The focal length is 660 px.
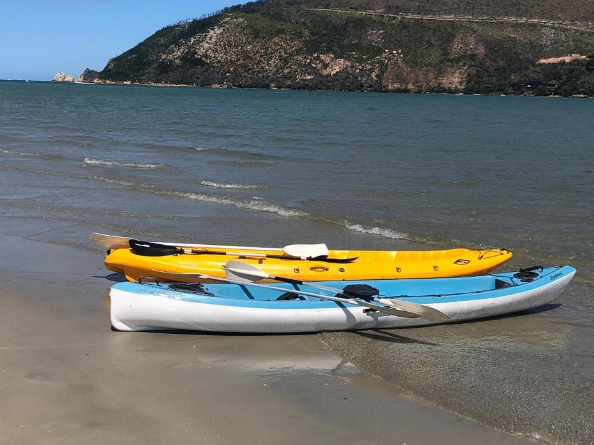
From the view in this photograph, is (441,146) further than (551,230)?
Yes

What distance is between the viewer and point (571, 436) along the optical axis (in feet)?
16.3

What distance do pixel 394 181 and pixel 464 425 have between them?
11.8 meters

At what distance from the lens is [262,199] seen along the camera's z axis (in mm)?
14050

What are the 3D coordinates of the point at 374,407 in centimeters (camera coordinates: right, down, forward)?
(60, 145, 524)

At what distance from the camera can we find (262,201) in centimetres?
1388

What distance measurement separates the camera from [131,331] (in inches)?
258

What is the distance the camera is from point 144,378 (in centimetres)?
552

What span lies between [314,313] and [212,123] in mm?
29233

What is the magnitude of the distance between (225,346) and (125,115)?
36.3 meters

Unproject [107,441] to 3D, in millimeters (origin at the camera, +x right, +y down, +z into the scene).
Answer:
(-1279, 1473, 4477)

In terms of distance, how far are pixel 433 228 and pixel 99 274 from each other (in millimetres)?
6063

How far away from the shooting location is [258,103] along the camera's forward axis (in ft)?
201

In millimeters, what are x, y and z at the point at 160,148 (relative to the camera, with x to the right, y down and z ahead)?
(-4728, -2565, 22734)

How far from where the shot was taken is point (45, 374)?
5.45 meters

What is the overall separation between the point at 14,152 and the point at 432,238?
1477cm

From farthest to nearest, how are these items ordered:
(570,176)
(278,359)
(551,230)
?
(570,176) > (551,230) > (278,359)

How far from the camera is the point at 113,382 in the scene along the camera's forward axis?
540cm

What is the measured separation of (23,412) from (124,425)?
77 centimetres

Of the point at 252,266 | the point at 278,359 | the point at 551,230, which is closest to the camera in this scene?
the point at 278,359

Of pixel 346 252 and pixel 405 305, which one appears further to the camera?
pixel 346 252

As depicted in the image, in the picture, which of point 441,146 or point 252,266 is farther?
point 441,146

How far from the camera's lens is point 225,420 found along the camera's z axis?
4888 mm
